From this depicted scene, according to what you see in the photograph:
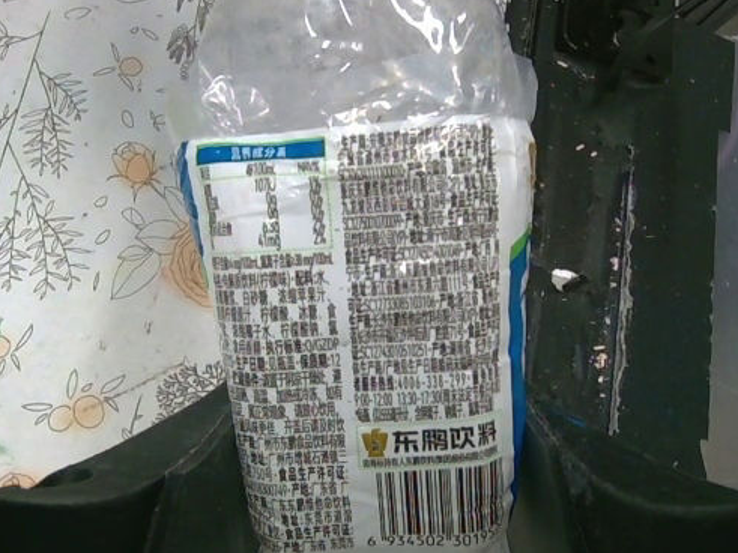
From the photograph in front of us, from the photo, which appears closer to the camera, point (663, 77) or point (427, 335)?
point (427, 335)

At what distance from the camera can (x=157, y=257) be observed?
251 millimetres

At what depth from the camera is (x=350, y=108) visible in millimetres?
88

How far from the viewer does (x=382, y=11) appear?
9.3 cm

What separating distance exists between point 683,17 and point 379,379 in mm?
368

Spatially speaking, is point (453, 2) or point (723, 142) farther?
point (723, 142)

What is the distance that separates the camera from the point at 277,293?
9.0 cm

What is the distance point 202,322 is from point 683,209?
25.7cm

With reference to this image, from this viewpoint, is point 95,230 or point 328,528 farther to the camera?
point 95,230

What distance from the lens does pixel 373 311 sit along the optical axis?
0.089 meters

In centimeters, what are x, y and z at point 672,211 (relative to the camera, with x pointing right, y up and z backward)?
(16.5, 3.6, -31.4)

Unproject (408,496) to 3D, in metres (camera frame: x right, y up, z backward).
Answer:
(0.006, -0.035, -0.092)

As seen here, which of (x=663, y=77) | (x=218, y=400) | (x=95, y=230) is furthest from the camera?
(x=663, y=77)

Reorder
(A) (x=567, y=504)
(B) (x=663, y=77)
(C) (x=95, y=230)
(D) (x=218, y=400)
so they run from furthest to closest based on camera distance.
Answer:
(B) (x=663, y=77), (C) (x=95, y=230), (D) (x=218, y=400), (A) (x=567, y=504)

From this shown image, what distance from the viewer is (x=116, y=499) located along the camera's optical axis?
0.206 ft

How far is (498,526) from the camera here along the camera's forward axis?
3.72 inches

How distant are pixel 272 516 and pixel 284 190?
5.2 centimetres

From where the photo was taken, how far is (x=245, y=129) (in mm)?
90

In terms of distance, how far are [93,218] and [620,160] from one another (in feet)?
0.863

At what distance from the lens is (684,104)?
335 mm

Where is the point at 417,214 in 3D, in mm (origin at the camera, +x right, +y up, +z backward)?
(7, 9, -87)

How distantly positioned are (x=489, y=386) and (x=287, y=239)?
38 mm

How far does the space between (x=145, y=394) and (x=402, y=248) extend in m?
0.183
